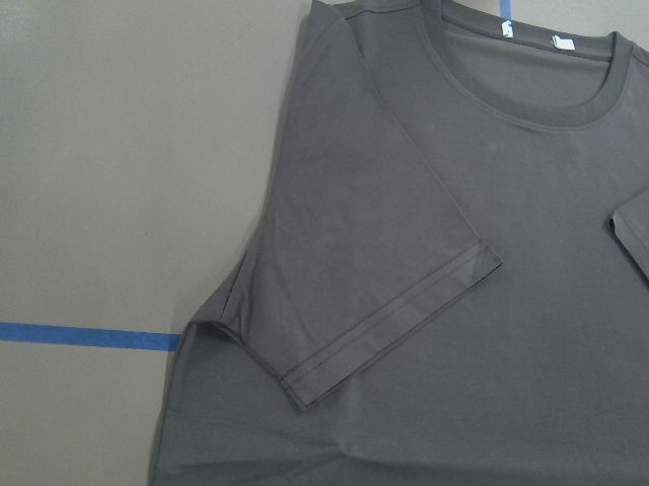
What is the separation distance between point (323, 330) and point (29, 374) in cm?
16.8

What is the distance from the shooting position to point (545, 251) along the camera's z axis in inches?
13.68

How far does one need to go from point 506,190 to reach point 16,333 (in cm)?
33.7

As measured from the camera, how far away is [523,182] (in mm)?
362

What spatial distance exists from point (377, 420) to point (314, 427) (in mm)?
39

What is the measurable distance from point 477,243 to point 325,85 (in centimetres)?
16.1

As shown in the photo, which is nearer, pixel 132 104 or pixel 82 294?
pixel 82 294

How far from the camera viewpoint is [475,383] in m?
0.31

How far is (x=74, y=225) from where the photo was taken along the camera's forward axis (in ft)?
0.94

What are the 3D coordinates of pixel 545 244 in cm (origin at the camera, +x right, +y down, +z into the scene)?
(16.3, -0.1, 35.0)

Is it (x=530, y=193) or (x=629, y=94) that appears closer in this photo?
(x=530, y=193)

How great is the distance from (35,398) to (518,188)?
0.35 m

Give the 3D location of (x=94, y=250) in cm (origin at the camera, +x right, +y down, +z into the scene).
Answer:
(-14.0, 0.3, 28.6)

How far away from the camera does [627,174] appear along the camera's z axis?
1.260ft

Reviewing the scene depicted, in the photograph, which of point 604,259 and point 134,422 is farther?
point 604,259

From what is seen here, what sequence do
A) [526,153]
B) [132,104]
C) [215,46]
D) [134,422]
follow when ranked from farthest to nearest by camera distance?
[526,153] > [215,46] > [132,104] > [134,422]

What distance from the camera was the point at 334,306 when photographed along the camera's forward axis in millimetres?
303

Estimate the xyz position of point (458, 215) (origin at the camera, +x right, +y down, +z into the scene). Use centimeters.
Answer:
(9.7, -2.2, 34.2)

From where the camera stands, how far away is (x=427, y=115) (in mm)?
362

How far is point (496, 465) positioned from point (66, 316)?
10.87 inches

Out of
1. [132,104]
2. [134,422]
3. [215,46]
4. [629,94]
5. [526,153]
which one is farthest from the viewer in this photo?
[629,94]

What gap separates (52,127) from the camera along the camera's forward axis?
0.992ft

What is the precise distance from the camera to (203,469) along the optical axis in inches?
10.34
